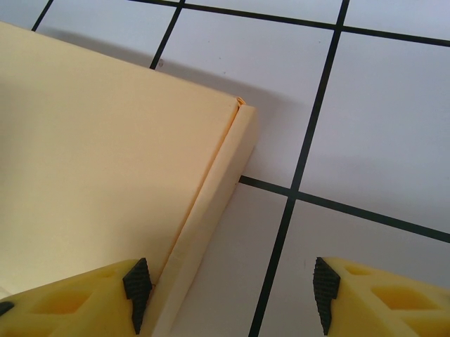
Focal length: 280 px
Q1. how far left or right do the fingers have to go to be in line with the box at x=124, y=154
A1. For the box: 4.3 centimetres to the left.

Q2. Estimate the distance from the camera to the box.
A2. That's 11.1 centimetres.

